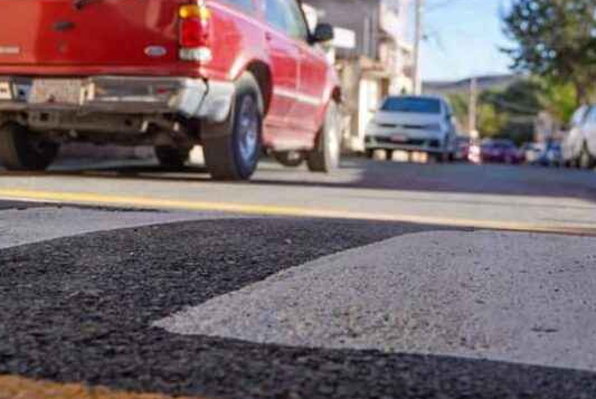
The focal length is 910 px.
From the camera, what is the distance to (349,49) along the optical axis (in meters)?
36.1

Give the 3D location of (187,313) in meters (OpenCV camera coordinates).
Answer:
(-0.26, 0.26, 2.11)

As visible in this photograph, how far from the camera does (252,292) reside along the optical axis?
91.8 inches

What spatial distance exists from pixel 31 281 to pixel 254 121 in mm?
5216

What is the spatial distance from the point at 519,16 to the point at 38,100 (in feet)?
126

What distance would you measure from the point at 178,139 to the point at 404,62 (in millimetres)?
54972

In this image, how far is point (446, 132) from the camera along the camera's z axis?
20.6 meters

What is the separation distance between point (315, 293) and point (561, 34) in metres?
40.9

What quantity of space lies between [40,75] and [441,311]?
4873 millimetres

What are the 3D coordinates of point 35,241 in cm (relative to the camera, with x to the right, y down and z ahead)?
(-85, 14, 290)

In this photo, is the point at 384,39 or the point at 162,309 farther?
the point at 384,39

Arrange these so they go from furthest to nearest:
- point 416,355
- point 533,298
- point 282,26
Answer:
point 282,26 > point 533,298 > point 416,355

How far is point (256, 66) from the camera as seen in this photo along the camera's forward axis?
24.7 feet

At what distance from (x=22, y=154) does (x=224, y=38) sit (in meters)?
2.06

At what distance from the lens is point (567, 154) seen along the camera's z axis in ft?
92.0

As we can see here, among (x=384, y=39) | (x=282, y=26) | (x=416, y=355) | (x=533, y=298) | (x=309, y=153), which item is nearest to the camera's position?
(x=416, y=355)

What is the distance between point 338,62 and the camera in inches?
1293

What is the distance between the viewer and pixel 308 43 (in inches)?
361

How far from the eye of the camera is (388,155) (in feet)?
72.3

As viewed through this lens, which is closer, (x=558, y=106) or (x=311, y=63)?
(x=311, y=63)

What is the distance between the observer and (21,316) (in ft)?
6.58

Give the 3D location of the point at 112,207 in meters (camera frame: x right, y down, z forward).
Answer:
(-0.89, 0.04, 4.31)
